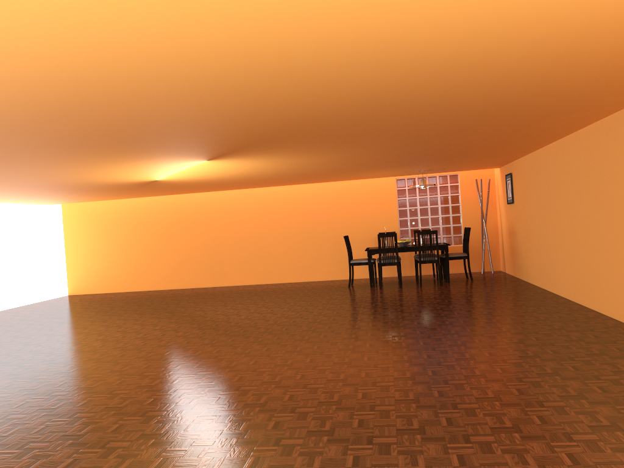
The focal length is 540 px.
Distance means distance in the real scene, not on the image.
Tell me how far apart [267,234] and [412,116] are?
6154 mm

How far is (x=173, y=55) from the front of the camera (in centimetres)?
222

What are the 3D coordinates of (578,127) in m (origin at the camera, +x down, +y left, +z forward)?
(-0.98, -2.47, 5.00)

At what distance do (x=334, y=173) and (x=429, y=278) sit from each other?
8.03 ft

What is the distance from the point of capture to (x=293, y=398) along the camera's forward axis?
309 cm

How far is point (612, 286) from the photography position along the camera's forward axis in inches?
182

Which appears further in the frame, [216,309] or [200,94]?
[216,309]

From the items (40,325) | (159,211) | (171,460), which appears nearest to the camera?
(171,460)

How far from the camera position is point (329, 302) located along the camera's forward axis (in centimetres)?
686

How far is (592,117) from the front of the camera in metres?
4.51

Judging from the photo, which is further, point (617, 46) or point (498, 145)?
point (498, 145)

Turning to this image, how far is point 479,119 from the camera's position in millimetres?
4197

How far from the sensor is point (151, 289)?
10.1 metres

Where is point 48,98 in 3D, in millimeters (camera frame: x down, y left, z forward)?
(-687, 1336, 2740)

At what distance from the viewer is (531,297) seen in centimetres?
610

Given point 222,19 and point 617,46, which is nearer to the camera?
point 222,19

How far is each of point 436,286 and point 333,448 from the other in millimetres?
5599

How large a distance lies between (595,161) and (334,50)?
350cm

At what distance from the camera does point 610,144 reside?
448cm

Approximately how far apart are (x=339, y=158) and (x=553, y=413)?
3.97 metres

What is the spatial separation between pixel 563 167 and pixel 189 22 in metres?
4.87

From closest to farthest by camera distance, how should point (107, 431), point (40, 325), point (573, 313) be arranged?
point (107, 431) < point (573, 313) < point (40, 325)

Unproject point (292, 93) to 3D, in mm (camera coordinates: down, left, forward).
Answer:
(-777, 106, 2991)
